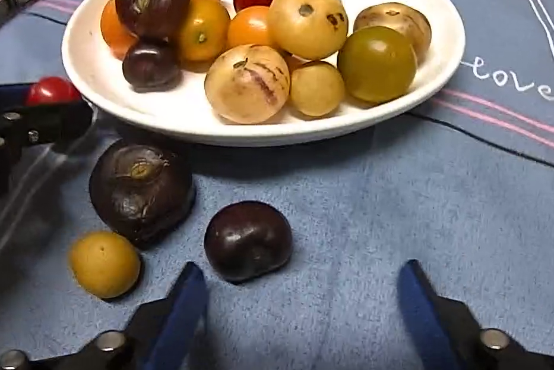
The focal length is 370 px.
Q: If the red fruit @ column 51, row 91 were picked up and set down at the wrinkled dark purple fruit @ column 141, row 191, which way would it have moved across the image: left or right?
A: right
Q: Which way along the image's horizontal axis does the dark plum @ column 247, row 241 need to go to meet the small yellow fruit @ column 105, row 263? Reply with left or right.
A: left
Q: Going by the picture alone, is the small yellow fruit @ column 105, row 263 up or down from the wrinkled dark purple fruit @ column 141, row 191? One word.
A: down
